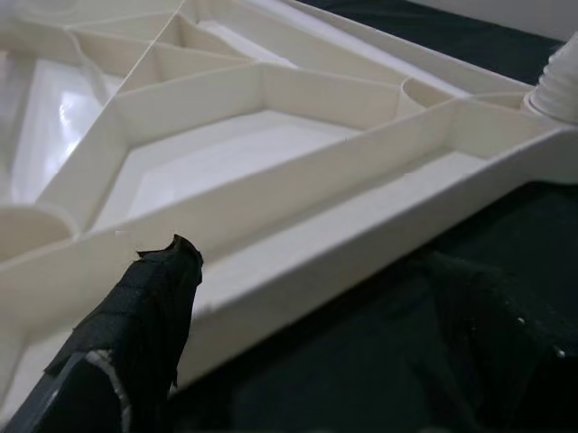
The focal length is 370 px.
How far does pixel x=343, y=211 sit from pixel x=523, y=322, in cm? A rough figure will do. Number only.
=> 12
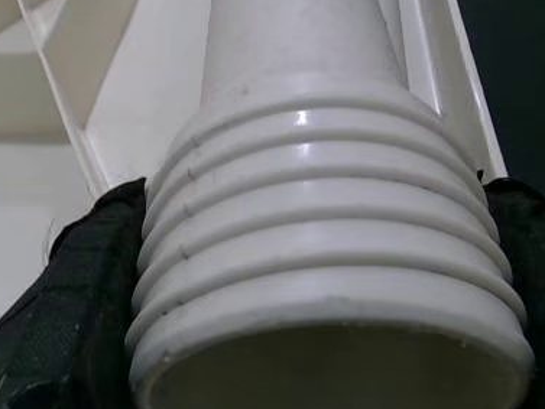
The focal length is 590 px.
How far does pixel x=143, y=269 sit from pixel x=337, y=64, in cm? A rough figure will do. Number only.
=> 4
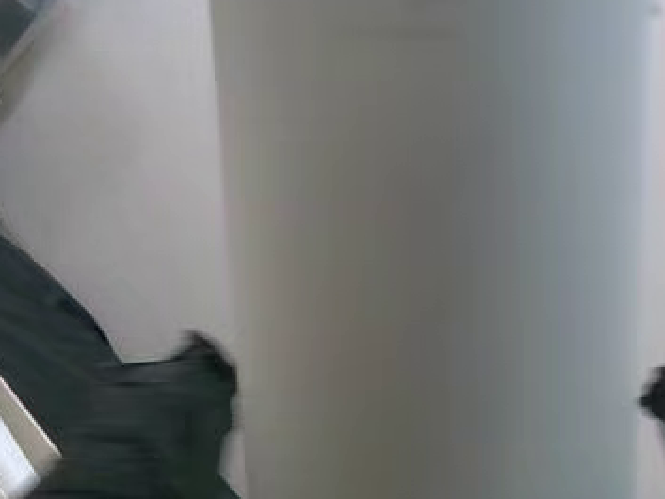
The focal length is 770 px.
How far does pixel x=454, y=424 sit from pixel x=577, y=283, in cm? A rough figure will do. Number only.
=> 2
